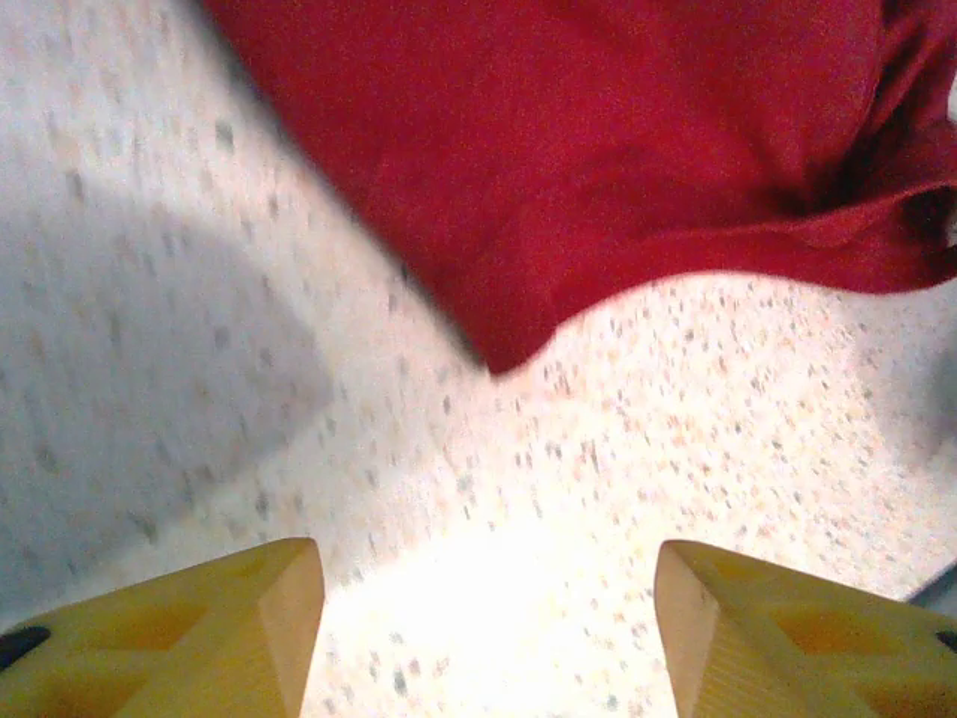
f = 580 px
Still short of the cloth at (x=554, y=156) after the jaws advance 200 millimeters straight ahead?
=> No.
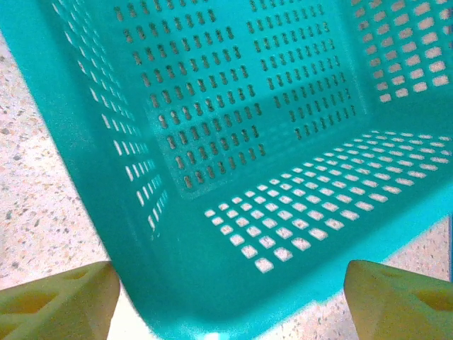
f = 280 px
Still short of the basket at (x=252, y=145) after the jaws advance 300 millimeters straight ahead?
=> No.
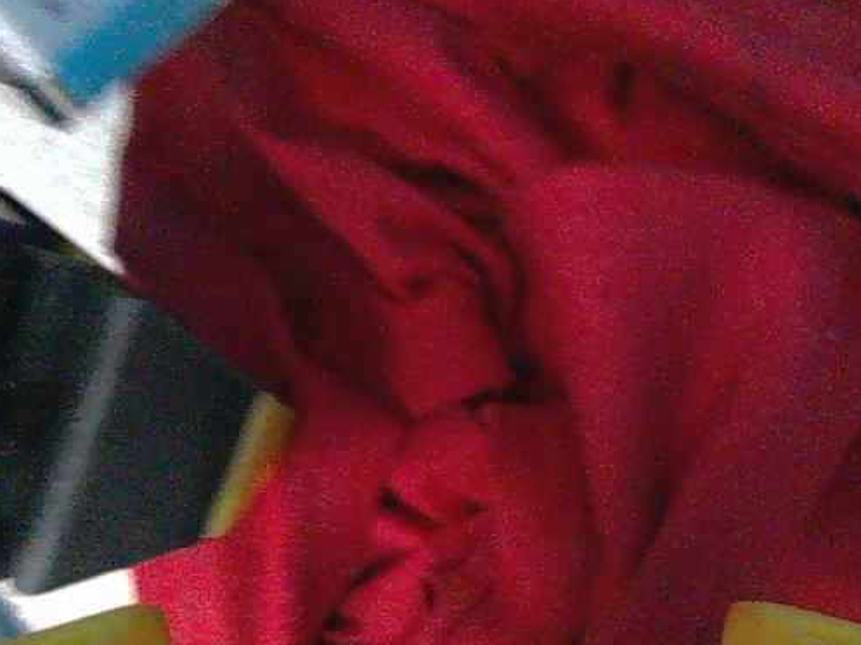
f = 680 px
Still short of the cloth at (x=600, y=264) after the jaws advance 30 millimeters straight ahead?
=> Yes.
